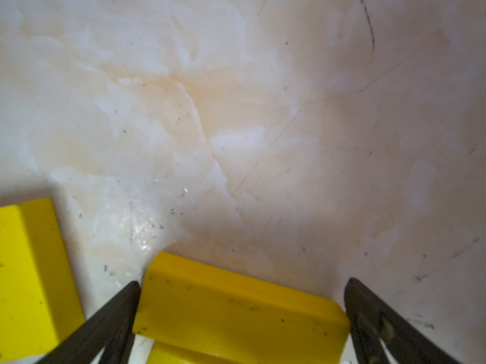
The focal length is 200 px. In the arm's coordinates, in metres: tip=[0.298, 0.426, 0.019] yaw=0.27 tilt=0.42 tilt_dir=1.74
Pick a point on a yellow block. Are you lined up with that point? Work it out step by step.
Yellow block: pixel (217, 312)
Spot straight below the gripper: (237, 296)
Error right in the picture ≈ -0.009 m
Error up in the picture ≈ -0.001 m
Picture right, in the arm's axes = (cos(yaw), sin(yaw)) = (cos(0.27), sin(0.27)) = (0.964, 0.267)
Picture up, in the arm's axes = (-sin(yaw), cos(yaw)) = (-0.267, 0.964)
Move = error right · picture right + error up · picture up = -0.009 · (0.964, 0.267) + (-0.001) · (-0.267, 0.964) = (-0.008, -0.003) m
New position = tip + move = (0.298, 0.426) + (-0.008, -0.003) = (0.290, 0.423) m
Length of the move = √((-0.008)² + (-0.003)²) = 0.009 m
Lined up (within 0.02 m)? 0.009 < 0.02, so yes
